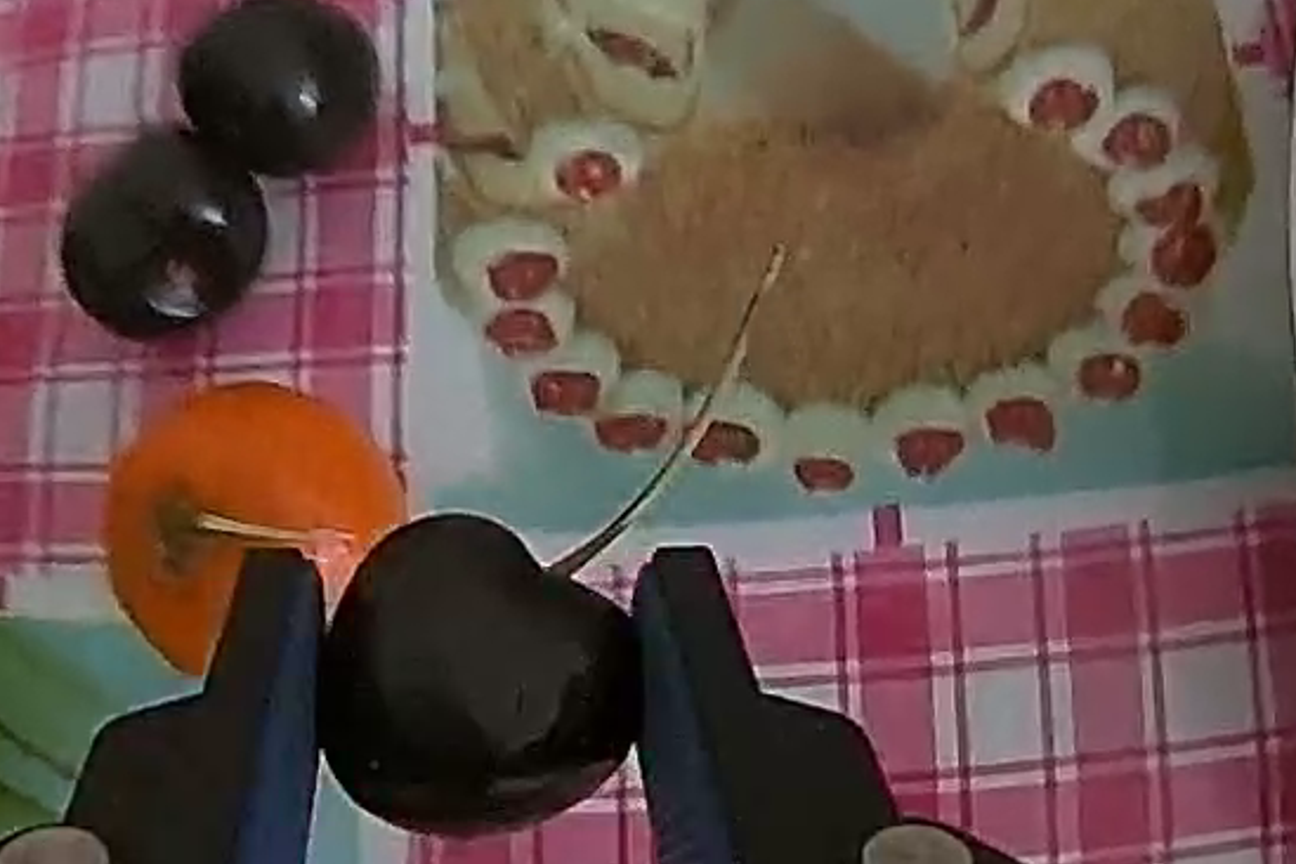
Operator: Give me the range from the camera to the dark heart-shaped cherry @ (473, 690). Use centimetres. Reply in plain English.
Robot: Depth: 11 cm.
